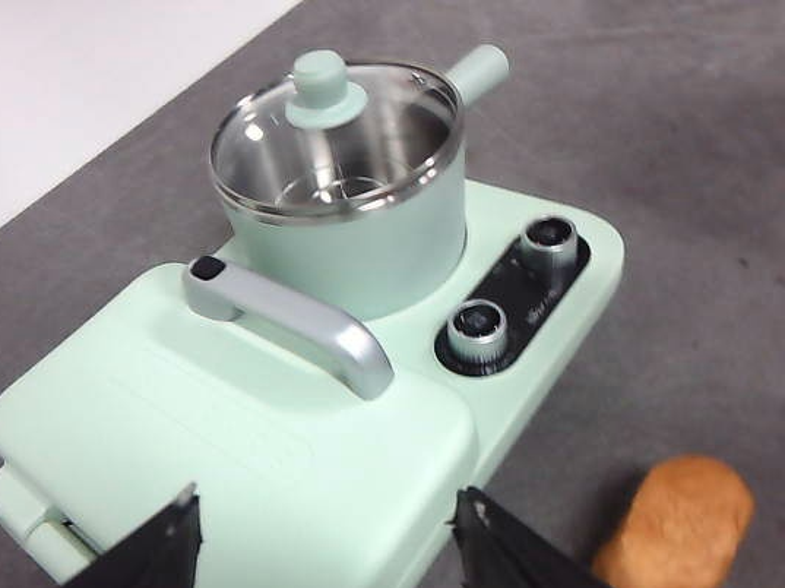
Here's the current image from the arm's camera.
(1) distance camera the orange-brown potato
[A] 30 centimetres
[B] 15 centimetres
Solution: [A]
(2) Exercise: find the lateral displacement from the fingertips to the orange-brown potato.
[A] left 15 centimetres
[B] right 15 centimetres
Solution: [B]
